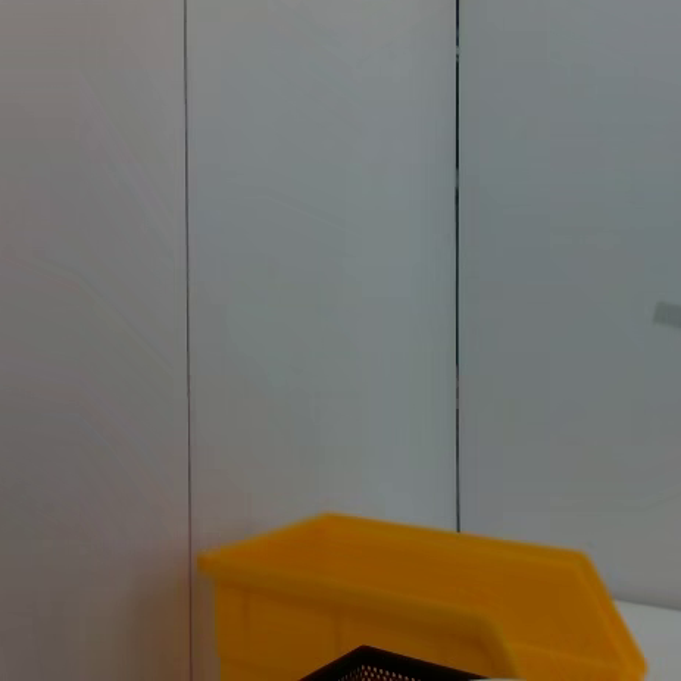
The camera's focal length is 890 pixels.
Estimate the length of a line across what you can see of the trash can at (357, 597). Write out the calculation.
Actual size ≈ 22.7 cm
Edges: (215, 597), (611, 597)
Size in the image = 611 − 215 = 396 px
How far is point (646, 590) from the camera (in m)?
0.821
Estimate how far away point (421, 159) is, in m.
0.849
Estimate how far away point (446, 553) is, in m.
0.569
